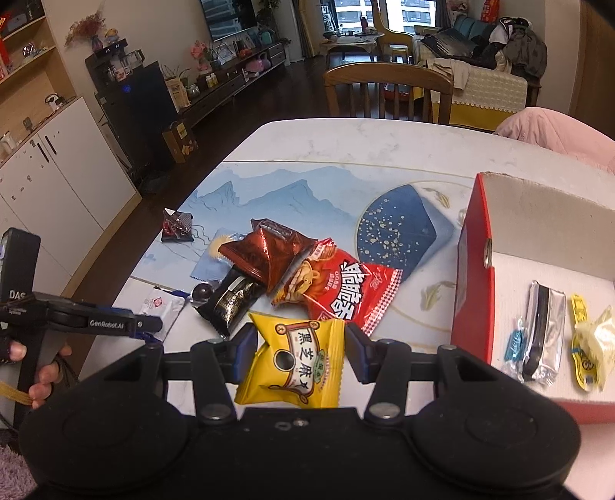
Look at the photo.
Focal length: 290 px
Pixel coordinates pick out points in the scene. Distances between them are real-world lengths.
Q: What's the spatial distance between the spot at pixel [243, 31] and the spot at pixel [269, 343]? No need to be exact.
A: Roughly 4.3 meters.
Q: The spot at pixel [215, 57] and the spot at pixel [269, 343]: which of them is farther from the lens?
A: The spot at pixel [215, 57].
Q: Which has more distance from the camera: the spot at pixel [284, 367] or the spot at pixel [133, 323]?
A: The spot at pixel [133, 323].
Q: i need the depth for the spot at pixel [298, 111]
No need to be exact.
A: Roughly 2.4 meters.
Q: Straight-line distance, the spot at pixel [298, 111] to the spot at pixel [284, 367]? No need to be exact.
A: Roughly 2.7 meters.
Q: How far off is the spot at pixel [243, 31] from whoever took this picture? No need to be exact.
A: Roughly 2.9 meters.
Q: How much distance separates the camera from the spot at pixel [170, 175]? No need to be exact.
A: Roughly 2.0 meters.
